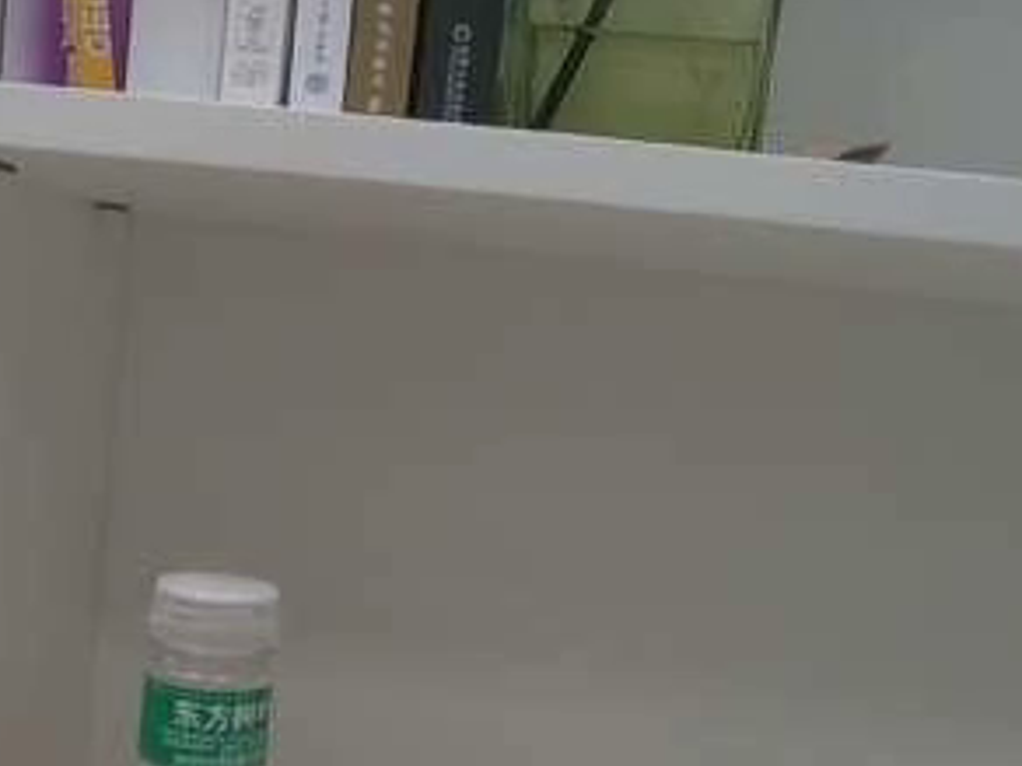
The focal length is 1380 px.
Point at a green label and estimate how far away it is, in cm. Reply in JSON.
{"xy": [208, 736], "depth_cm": 42.1}
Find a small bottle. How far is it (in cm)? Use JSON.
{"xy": [673, 71], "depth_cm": 47.3}
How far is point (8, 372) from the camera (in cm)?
49.2
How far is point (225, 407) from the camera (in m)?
0.630
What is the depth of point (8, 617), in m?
0.524
